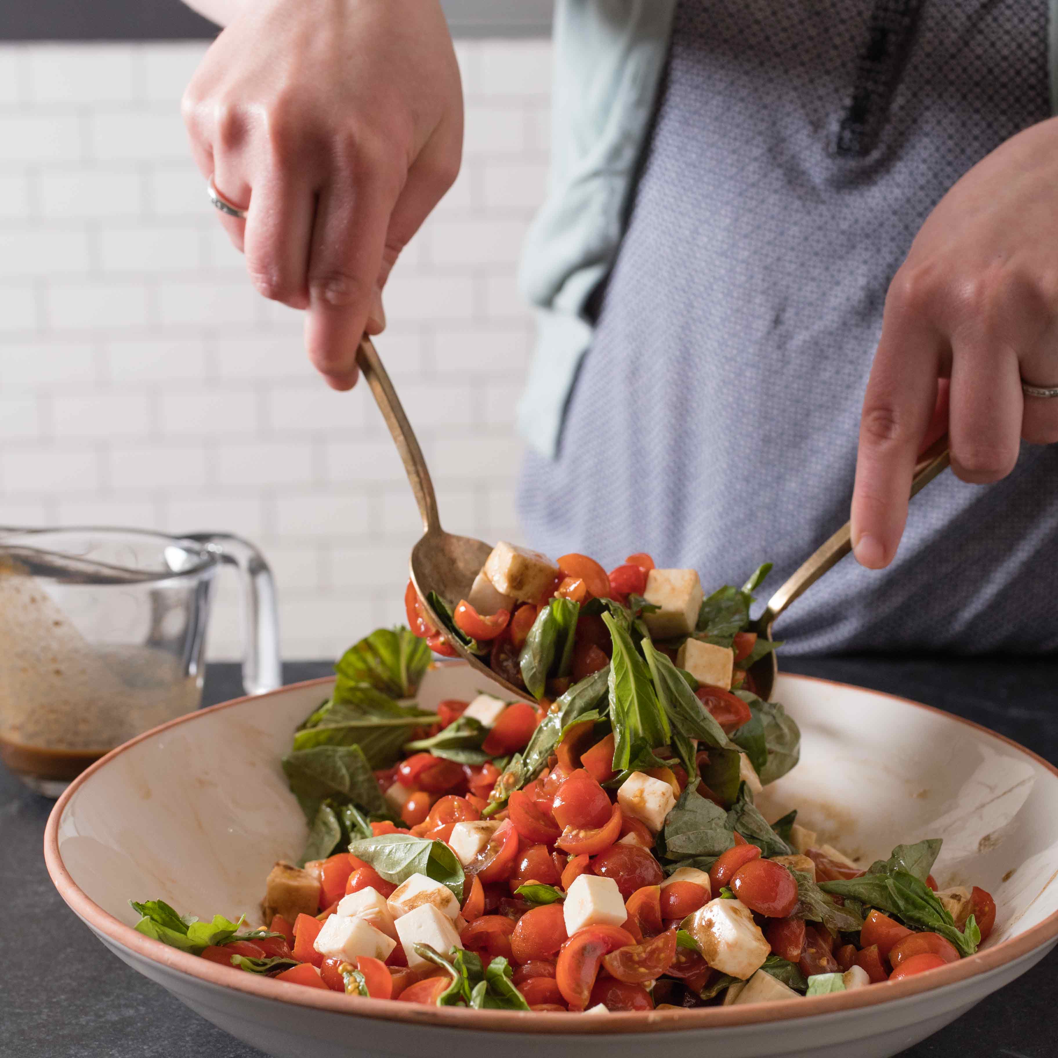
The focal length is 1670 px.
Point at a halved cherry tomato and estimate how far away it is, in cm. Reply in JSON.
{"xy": [586, 961], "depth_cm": 51.8}
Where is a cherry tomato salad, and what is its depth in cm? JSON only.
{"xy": [570, 816], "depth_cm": 57.6}
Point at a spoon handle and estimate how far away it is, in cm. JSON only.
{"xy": [844, 543], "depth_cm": 66.8}
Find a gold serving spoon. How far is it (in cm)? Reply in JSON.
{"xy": [436, 546], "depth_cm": 70.5}
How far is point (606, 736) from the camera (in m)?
0.614
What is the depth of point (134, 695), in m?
0.743
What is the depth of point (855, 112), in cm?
87.6
